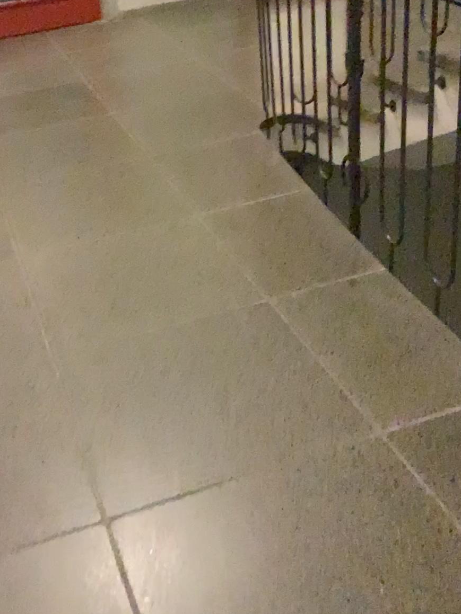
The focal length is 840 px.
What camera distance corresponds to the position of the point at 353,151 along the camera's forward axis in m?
2.74

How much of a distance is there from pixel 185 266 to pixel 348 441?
982 millimetres

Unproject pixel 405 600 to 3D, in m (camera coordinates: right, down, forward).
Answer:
(0.33, 0.56, 1.70)

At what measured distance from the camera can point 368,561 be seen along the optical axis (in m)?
1.78

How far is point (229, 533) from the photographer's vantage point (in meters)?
1.87

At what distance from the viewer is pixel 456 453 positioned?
202 centimetres

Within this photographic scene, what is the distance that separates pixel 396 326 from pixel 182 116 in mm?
2088

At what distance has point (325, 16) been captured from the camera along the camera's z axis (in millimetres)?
2969

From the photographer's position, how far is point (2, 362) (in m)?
2.46

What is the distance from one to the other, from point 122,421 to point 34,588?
0.53 m

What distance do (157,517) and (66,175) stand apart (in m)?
2.04

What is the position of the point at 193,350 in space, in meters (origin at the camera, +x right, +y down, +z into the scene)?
(-0.11, 0.12, 2.45)

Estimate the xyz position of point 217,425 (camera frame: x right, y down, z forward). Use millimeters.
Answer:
(-33, 298, 2167)

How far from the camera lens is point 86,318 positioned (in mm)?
2621

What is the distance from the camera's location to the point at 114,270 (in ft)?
9.35

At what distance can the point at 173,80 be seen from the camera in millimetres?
4660

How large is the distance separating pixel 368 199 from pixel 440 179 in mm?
438
